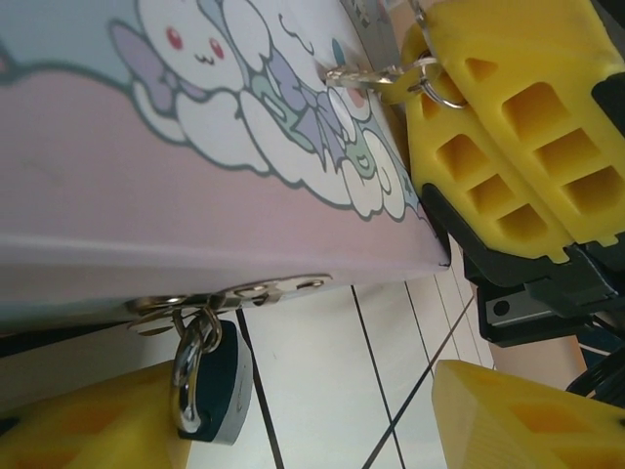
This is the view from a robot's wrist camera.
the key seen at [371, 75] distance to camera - 8.4 cm
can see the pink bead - no
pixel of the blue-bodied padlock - [213, 384]
